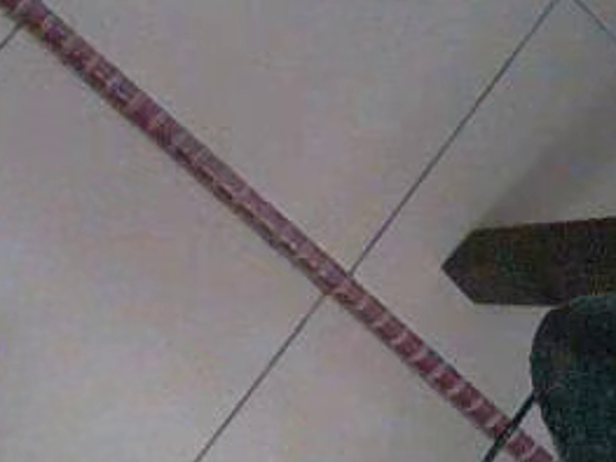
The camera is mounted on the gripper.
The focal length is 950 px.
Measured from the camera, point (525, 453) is 772 mm away.
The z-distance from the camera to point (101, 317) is 661 mm.
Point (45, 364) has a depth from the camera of 645 mm.
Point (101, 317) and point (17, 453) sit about 111 mm from each other.
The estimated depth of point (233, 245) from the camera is 699 mm.
